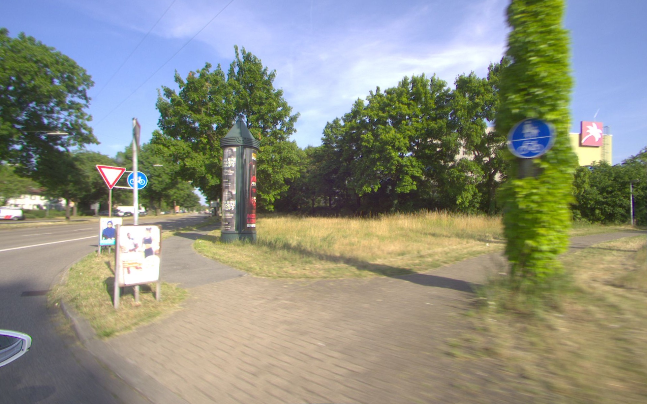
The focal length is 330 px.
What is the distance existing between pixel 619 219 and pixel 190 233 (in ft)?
105

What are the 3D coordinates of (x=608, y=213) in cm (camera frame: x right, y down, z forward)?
(2196, 39, 2550)

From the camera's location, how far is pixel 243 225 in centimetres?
1392

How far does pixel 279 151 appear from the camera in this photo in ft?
68.5

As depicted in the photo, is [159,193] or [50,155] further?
[159,193]

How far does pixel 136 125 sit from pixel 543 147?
6.15 meters

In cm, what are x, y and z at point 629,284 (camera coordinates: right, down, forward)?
(539, 130, 584)

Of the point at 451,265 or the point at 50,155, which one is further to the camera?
the point at 50,155

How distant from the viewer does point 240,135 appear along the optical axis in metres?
14.0

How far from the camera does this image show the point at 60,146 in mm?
29503

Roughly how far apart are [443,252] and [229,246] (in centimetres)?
783

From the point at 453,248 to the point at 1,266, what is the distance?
1384 centimetres

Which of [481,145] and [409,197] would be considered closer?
[481,145]

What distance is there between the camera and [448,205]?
30159 millimetres

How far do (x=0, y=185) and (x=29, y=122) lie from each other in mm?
44503

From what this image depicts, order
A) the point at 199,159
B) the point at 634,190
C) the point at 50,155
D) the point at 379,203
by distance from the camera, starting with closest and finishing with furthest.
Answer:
the point at 199,159 → the point at 634,190 → the point at 50,155 → the point at 379,203

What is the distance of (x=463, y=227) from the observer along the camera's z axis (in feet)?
62.6

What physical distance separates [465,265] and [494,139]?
26.2 meters

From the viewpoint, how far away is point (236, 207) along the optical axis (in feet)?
45.5

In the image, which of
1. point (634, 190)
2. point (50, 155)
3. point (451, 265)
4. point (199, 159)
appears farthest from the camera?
point (50, 155)

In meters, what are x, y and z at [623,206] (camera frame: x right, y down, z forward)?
(22.81, -0.12, 25.18)

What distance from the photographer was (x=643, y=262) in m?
8.72

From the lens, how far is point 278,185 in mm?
23050
